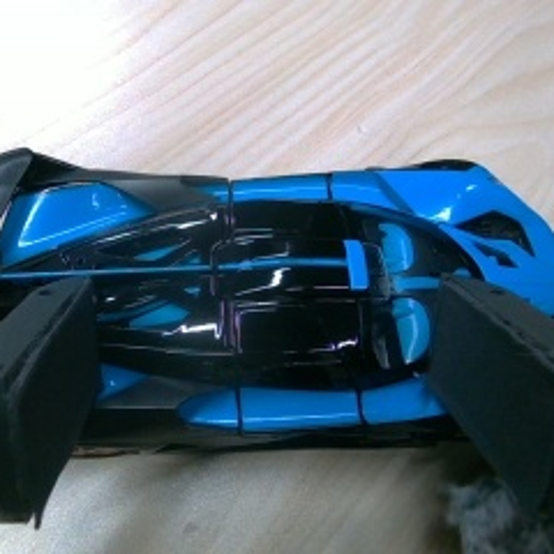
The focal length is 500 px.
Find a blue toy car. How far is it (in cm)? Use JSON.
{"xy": [266, 275], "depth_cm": 9.4}
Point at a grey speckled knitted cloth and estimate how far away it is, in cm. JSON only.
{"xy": [497, 529], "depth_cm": 9.0}
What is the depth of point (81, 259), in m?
0.095
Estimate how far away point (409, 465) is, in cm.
11.9
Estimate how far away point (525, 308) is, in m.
0.082
